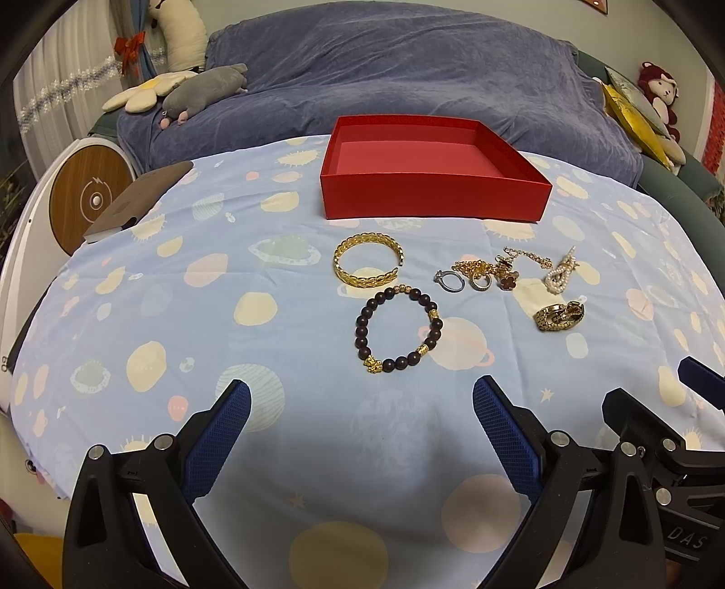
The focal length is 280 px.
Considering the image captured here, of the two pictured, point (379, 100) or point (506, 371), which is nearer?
point (506, 371)

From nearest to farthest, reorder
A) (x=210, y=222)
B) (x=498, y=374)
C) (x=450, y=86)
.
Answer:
(x=498, y=374), (x=210, y=222), (x=450, y=86)

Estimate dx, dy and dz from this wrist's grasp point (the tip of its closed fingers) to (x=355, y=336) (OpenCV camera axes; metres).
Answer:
(-0.006, -0.013, 0.056)

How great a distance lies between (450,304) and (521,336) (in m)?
0.060

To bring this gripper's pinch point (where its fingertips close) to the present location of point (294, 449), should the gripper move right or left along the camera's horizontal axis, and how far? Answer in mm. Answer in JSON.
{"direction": "left", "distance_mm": 39}

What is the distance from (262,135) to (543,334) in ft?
3.173

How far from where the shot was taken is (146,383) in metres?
0.161

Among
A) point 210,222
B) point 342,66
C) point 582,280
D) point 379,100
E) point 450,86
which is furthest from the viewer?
point 342,66

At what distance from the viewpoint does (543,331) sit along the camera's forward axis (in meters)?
0.183

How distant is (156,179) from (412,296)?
1.678 feet

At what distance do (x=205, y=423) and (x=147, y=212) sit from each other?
1.391 feet

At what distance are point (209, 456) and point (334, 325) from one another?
0.130 m

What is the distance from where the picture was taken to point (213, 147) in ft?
2.588

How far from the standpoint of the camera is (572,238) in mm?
255

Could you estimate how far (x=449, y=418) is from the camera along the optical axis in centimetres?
14.9

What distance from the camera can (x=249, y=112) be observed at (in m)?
0.741

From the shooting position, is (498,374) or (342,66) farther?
(342,66)

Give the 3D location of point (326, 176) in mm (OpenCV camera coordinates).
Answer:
(-34, -116, 234)

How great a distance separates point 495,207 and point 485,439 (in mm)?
224

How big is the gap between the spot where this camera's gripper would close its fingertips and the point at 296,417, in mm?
55

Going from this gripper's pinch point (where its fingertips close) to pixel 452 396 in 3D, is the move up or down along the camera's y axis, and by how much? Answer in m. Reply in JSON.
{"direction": "down", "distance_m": 0.021}

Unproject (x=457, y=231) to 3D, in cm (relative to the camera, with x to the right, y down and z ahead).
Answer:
(9.1, -7.1, 25.7)

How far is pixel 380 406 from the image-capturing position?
156 mm

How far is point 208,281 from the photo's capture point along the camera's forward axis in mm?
223

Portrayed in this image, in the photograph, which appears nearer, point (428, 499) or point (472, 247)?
point (428, 499)

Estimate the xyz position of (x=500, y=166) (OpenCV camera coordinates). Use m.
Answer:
(0.197, -0.200, 0.337)

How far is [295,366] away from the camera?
0.173m
